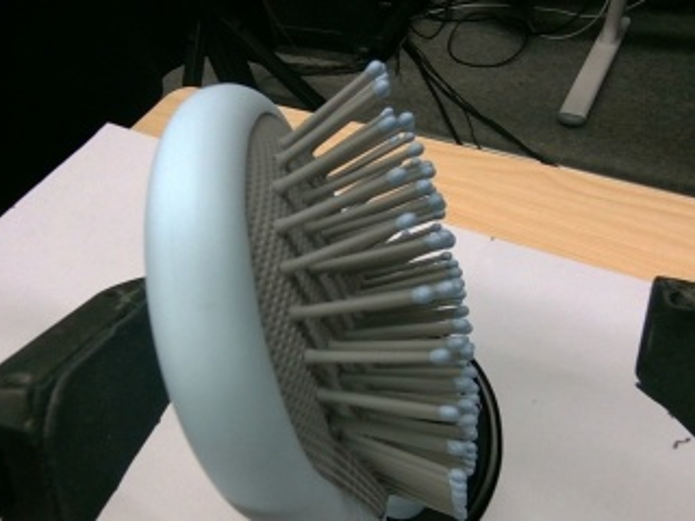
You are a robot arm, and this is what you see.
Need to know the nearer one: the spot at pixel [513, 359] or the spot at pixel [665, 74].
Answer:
The nearer one is the spot at pixel [513, 359].
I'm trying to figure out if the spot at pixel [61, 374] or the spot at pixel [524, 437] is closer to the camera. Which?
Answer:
The spot at pixel [61, 374], it seems.
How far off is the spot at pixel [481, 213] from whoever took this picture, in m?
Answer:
It's roughly 0.356 metres from the lens.
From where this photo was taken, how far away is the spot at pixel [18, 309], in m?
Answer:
Close to 0.359 metres.
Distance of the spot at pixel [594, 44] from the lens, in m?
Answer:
1.380 metres, roughly.
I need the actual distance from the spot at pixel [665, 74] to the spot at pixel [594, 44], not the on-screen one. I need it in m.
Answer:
Roughly 0.220 metres in a straight line.
